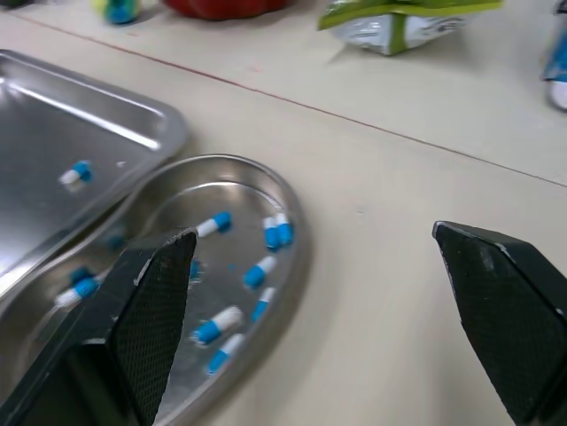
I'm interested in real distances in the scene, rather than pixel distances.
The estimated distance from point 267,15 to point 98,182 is 308mm.
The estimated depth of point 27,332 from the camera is 167mm.
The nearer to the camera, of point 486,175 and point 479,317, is point 479,317.
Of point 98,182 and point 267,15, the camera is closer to point 98,182.
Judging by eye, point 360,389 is 144mm from the camera.
